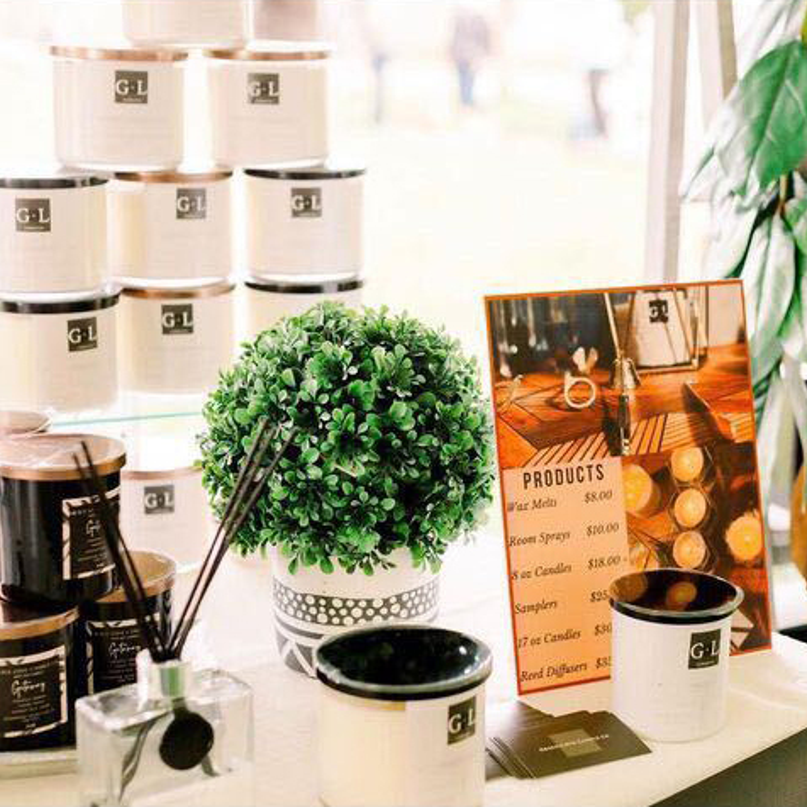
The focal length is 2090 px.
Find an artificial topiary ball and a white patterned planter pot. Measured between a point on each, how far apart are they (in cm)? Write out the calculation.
Artificial topiary ball: pixel (353, 439), depth ~ 130.5 cm
White patterned planter pot: pixel (345, 604), depth ~ 136.8 cm
Gap across the image ~ 11.0 cm
Depth gap = 136.8 - 130.5 = 6.3 cm
Straight-line distance = sqrt(gap across the image**2 + depth gap**2) = sqrt(11.0**2 + 6.3**2) = 12.7 cm
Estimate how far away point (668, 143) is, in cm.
208.2
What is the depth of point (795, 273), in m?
1.822
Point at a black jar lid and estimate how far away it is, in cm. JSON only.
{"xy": [402, 663], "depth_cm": 122.1}
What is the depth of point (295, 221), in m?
1.720
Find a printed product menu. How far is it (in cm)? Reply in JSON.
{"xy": [623, 461], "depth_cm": 142.3}
